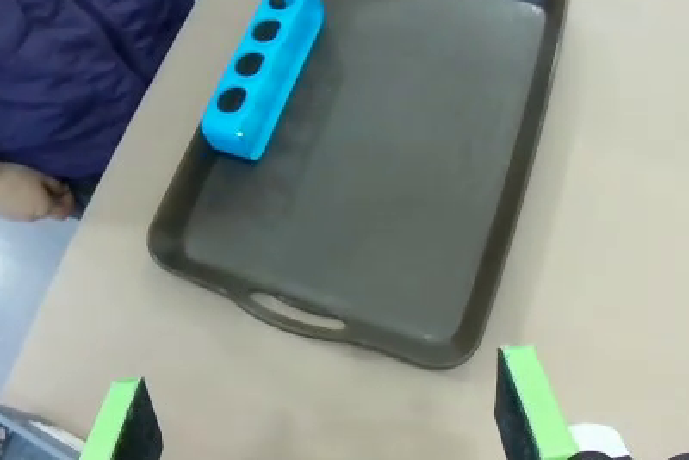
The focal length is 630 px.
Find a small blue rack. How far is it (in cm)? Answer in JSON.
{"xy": [245, 109], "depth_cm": 51.7}
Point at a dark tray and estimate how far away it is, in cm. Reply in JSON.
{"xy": [367, 230], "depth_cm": 51.5}
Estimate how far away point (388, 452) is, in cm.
44.7
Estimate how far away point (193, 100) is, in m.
0.608
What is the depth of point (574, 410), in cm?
42.5
